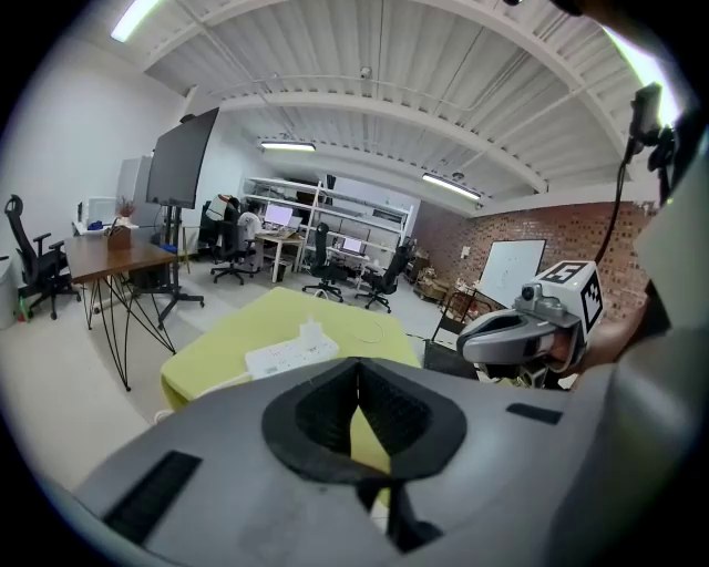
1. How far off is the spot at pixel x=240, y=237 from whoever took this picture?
Approximately 1.98 m.
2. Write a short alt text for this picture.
Fisheye view from a gripper facing a yellow-green table in a bright workspace with a brick wall.
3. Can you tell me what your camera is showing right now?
I see a gripper over a yellow-green table with a white power strip on it, another hand-held gripper to the right, and an office-like room with desks, chairs and a large screen behind.
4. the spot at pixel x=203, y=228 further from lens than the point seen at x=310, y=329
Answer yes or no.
yes
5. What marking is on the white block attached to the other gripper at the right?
It has black-and-white square marker patterns on its faces.
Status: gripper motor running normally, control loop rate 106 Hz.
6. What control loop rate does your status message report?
106 Hz
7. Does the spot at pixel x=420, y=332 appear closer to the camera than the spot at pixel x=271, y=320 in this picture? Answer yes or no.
no
